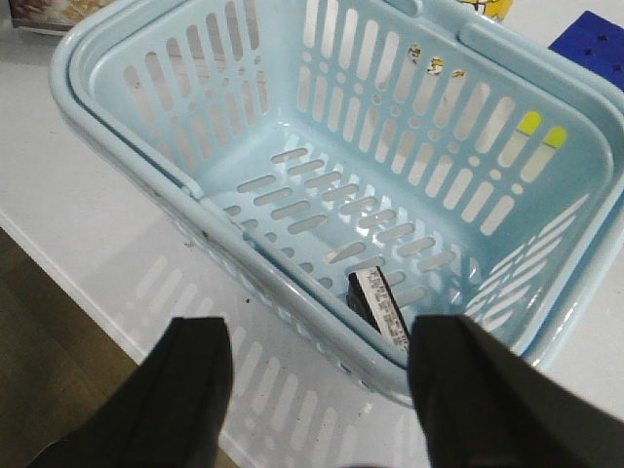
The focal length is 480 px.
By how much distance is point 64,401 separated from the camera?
110.7cm

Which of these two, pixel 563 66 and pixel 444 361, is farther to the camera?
pixel 563 66

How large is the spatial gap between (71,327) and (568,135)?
1203 millimetres

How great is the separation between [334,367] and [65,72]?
27.7 centimetres

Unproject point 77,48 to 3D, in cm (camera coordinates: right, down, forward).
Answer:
(-13.6, -10.3, 28.6)

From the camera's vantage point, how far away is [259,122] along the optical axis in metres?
0.47

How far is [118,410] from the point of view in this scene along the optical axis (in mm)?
82

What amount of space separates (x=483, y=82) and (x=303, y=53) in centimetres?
16.5

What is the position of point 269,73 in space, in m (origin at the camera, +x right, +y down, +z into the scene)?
(-0.036, -0.136, 0.438)

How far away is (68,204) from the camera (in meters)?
0.45

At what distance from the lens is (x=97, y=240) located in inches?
16.95

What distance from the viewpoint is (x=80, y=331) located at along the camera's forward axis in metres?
1.19

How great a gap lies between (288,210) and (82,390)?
0.93m

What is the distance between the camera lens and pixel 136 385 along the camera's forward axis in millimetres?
89

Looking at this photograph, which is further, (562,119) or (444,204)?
(444,204)

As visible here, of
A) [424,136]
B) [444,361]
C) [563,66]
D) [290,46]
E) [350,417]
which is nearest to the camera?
[444,361]

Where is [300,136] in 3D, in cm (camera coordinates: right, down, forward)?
(-0.8, -8.8, 48.9)

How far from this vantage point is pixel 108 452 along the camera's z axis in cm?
7.3

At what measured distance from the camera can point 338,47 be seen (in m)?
0.40

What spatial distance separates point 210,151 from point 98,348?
0.92m

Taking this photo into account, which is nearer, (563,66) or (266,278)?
(266,278)

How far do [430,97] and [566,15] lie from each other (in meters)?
0.39

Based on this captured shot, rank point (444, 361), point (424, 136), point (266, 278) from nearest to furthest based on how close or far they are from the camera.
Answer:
point (444, 361), point (266, 278), point (424, 136)
